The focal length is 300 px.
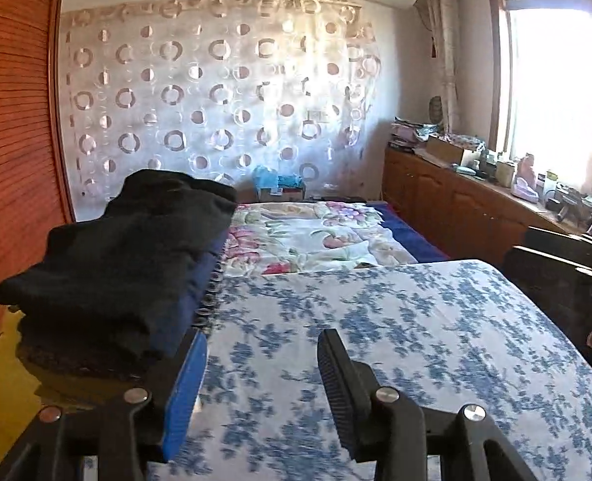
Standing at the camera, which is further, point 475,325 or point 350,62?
point 350,62

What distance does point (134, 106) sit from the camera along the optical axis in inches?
64.30

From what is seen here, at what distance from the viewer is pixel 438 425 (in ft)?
0.21

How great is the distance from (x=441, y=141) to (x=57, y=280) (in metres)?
2.03

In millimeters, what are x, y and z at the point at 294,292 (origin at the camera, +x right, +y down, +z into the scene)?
(-1, 72, 417)

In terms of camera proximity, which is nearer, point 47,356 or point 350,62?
point 47,356

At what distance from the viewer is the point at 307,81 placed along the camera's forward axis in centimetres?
188.7

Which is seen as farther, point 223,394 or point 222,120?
point 222,120

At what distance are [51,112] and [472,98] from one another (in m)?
2.42

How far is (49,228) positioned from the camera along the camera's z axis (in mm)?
813

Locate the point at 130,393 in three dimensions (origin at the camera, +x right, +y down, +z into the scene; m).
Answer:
(-0.044, 0.042, 0.066)

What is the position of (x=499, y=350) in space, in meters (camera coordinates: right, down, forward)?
(0.277, 0.138, 0.318)

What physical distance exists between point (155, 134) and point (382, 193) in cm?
178.0

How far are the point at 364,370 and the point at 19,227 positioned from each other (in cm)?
100.2

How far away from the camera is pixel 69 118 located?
1.50 metres

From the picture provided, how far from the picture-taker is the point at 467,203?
1527mm

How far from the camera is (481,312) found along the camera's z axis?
391 millimetres

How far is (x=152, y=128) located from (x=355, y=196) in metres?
1.57

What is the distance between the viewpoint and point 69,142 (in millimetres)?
1566

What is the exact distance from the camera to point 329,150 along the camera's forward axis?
2130 mm

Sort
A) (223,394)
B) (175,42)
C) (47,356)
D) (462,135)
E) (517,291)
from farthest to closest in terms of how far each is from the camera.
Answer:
1. (462,135)
2. (175,42)
3. (517,291)
4. (223,394)
5. (47,356)

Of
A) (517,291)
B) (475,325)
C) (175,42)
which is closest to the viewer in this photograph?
(475,325)

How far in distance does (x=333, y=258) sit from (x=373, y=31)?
1.85 meters
